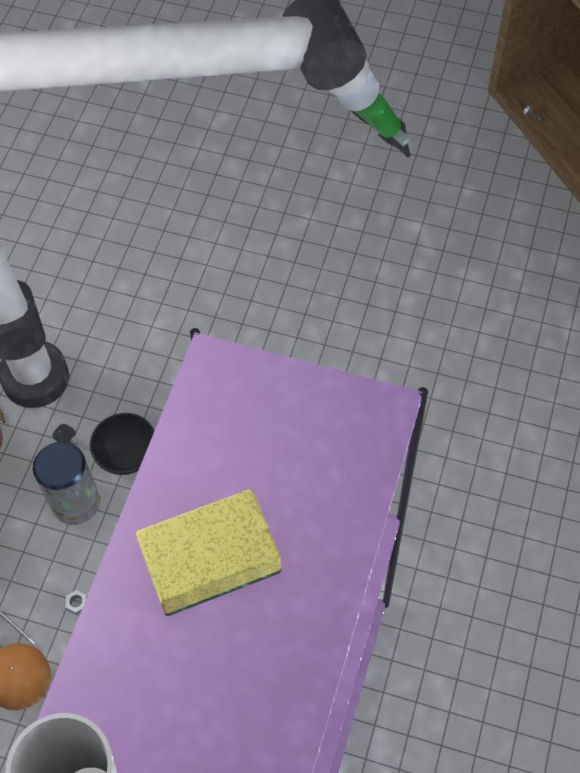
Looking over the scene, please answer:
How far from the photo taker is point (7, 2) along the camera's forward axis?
200.3 centimetres

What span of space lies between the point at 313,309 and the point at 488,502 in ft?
1.249

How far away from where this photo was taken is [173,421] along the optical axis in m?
0.972

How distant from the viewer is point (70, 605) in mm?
1473

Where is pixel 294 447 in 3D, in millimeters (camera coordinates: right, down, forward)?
(3, 50, 959)

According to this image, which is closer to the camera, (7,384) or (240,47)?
(240,47)

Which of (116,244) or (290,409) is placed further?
(116,244)

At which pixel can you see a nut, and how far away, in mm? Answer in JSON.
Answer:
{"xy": [72, 598], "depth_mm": 1483}

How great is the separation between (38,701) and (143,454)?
0.354m

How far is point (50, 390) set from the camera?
5.250 feet

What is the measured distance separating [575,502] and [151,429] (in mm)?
571

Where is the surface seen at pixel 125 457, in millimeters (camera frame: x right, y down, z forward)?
(-222, 96, 1581)

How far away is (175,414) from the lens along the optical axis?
975 mm

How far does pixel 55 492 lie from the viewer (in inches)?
56.80

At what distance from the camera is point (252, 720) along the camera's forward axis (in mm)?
854

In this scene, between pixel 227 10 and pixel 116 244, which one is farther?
pixel 227 10

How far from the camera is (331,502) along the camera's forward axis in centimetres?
93.5

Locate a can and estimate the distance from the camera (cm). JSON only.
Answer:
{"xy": [66, 482], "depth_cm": 143.6}

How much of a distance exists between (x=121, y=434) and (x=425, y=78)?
0.789 meters
